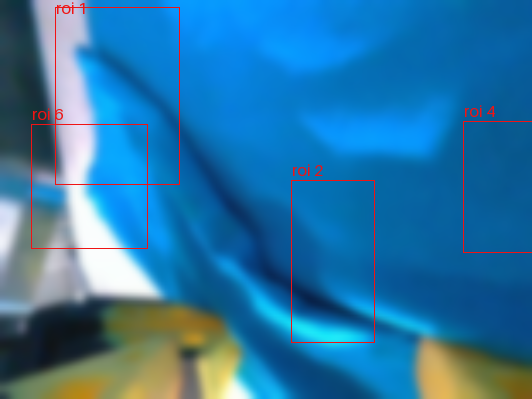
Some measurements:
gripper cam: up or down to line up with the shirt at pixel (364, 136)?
Up.
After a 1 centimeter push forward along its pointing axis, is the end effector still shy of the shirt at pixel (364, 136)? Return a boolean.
True
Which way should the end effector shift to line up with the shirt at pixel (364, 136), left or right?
Right.
